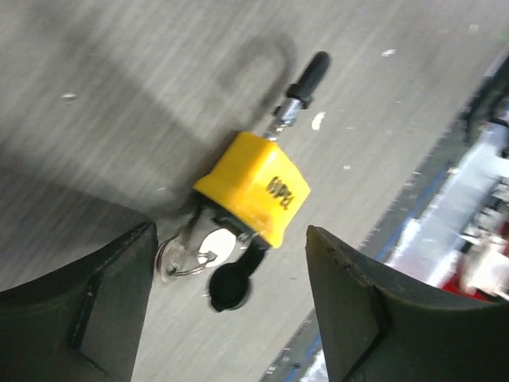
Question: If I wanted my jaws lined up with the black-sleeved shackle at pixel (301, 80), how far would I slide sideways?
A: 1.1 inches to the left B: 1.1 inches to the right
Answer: B: 1.1 inches to the right

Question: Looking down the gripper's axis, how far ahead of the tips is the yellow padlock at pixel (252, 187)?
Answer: 0.4 inches

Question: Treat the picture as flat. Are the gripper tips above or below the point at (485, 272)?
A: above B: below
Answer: A: above

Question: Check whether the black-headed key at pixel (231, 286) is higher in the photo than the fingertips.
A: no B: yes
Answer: A: no

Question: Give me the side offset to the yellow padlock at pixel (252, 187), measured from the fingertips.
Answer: 0.4 inches to the right

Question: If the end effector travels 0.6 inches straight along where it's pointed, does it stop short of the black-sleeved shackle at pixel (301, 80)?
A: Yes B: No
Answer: A: Yes

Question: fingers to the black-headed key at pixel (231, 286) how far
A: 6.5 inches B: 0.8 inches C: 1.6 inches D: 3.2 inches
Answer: C: 1.6 inches

